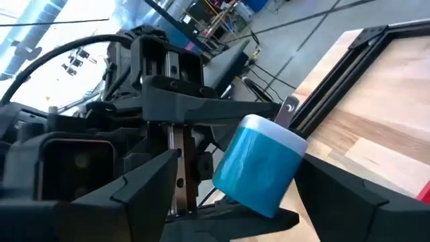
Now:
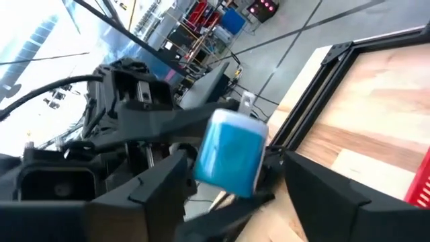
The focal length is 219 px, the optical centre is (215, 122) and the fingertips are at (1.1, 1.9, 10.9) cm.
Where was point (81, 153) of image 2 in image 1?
[103, 114]
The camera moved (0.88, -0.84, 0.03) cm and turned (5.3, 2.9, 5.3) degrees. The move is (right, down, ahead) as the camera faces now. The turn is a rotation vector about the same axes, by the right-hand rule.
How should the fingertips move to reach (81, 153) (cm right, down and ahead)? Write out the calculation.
Match in image 1: (103, 114)
Lens distortion: small
Corrected for the turn = (103, 114) rotated by (-5.3, -2.9, -5.3) degrees = (89, 146)
Disparity in x = 89 - 81 = 8 px, too small to triangulate
Depth by eye: about 18.8 cm
Right of the camera = (x - centre x) * depth / focal length = (81 - 215) * 18.8 / 219 = -11.5 cm
Down from the camera = (y - centre y) * depth / focal length = (153 - 122) * 18.8 / 219 = 2.7 cm
From the fingertips = (right, down, depth) - fingertips = (-11.5, 2.7, 18.8) - (1.1, 1.9, 10.9) = (-12.6, 0.8, 7.9) cm
If I closed now, would that point be between the fingertips? no
